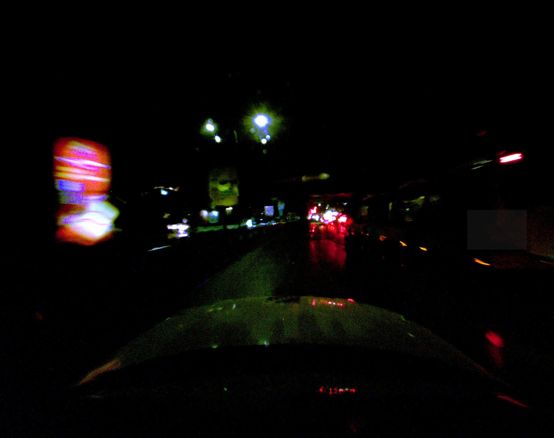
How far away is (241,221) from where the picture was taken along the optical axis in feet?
51.6

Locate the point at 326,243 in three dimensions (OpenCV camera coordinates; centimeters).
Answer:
(283, 155, 1276)

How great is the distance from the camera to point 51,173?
6.50 metres

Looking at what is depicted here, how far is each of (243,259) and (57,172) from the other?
21.7ft

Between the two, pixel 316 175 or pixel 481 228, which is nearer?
pixel 481 228

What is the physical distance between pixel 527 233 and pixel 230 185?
1464 cm

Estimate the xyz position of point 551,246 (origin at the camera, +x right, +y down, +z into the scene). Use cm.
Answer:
(556, 59, 426)

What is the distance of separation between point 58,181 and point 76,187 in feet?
1.87

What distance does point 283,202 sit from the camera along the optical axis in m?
29.6

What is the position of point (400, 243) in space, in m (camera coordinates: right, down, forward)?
(5.16, 1.11, 8.95)

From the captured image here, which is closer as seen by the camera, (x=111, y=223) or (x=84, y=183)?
(x=84, y=183)

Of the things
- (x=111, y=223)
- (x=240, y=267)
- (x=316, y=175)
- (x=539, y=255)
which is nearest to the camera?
(x=539, y=255)

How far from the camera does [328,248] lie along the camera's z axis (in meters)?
10.4

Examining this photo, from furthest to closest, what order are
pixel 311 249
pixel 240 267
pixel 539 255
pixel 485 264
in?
pixel 311 249
pixel 240 267
pixel 485 264
pixel 539 255

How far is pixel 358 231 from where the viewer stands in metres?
15.7

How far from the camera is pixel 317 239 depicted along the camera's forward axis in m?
15.3

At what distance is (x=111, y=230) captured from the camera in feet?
24.5

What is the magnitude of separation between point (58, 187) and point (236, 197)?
9742 mm

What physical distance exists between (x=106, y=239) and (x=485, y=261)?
36.7 ft

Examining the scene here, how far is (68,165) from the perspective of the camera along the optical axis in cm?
670

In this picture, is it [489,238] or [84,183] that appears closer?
[489,238]

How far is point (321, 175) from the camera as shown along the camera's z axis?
1189 inches

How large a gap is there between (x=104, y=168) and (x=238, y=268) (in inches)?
232
